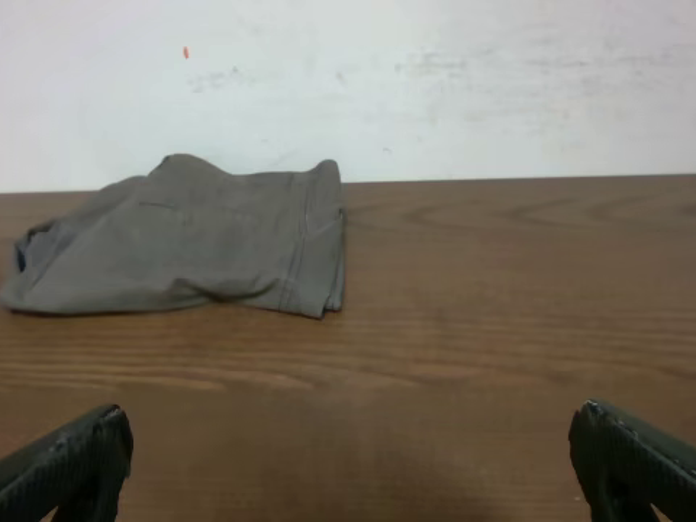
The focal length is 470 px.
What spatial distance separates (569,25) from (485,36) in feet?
0.297

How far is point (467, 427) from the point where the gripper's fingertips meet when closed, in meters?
0.219

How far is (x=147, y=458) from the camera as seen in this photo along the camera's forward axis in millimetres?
278

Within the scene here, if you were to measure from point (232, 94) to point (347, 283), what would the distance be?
0.933 feet

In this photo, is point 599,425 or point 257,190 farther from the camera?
point 257,190

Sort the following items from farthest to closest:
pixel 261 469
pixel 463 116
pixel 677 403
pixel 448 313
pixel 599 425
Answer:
pixel 463 116, pixel 448 313, pixel 677 403, pixel 261 469, pixel 599 425

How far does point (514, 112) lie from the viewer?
0.555 metres

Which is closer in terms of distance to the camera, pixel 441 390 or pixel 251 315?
pixel 441 390

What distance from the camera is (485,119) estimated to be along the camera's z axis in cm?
56.0

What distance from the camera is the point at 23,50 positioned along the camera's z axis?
53.0 cm

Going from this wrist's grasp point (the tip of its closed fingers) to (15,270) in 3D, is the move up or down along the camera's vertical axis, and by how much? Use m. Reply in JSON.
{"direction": "up", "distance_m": 0.025}

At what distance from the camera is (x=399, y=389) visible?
31.7cm

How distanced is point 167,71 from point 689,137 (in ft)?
2.057

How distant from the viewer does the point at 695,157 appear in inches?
22.77

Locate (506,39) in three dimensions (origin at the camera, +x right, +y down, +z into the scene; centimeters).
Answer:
(17.5, -24.4, 51.5)

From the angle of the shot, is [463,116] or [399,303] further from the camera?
[463,116]

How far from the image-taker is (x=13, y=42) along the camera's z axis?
526mm

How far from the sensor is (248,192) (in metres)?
0.516

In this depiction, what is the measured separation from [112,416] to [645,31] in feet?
2.049

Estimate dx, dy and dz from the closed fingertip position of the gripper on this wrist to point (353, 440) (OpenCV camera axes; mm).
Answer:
(3, 75, 190)

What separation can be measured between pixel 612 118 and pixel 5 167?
0.760 m

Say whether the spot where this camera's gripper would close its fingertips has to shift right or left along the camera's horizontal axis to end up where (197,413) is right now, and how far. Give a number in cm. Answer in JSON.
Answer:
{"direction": "left", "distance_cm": 9.7}

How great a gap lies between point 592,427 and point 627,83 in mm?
577

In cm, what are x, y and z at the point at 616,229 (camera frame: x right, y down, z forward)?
(28.0, -3.2, 48.6)

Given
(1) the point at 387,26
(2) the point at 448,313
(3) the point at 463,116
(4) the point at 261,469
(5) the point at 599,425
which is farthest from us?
(3) the point at 463,116

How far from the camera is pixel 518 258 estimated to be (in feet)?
1.466

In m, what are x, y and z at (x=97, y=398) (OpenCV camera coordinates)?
(-0.170, 0.093, 0.319)
